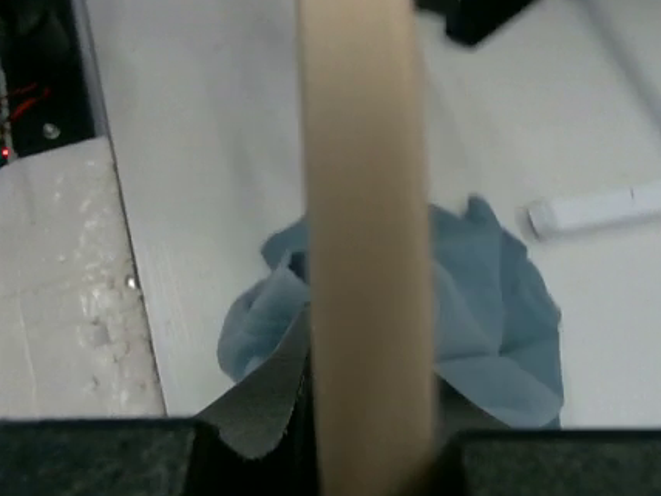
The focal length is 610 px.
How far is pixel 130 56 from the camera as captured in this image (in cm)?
59.8

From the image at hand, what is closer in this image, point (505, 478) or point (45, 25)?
point (505, 478)

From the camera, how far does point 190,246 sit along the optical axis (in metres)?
0.522

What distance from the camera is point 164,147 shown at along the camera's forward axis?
1.833 ft

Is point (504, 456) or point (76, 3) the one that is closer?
point (504, 456)

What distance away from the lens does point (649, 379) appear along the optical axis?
481mm

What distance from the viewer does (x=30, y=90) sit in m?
0.572

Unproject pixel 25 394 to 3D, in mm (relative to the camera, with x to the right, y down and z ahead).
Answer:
(-231, 111, 470)

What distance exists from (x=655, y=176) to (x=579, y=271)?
0.423 feet

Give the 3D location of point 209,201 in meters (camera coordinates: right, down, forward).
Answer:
(-0.106, -0.041, 0.538)

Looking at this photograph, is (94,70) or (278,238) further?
(94,70)

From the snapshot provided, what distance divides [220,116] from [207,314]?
19.2cm

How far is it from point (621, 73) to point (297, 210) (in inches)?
14.17

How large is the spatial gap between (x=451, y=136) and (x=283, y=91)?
167 mm

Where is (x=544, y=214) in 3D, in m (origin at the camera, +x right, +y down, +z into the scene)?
(0.184, -0.029, 0.515)

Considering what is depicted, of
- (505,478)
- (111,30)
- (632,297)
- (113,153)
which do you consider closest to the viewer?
(505,478)

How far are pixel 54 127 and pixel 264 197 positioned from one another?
20.0 cm

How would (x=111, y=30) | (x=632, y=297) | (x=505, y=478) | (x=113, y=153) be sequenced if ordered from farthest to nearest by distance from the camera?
(x=111, y=30) > (x=113, y=153) > (x=632, y=297) > (x=505, y=478)

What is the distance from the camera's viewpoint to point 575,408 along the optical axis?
0.472 metres

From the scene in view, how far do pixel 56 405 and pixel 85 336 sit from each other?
55 mm

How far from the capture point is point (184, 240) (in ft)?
1.718

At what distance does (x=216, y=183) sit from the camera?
0.545 m

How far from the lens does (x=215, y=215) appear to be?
20.99 inches
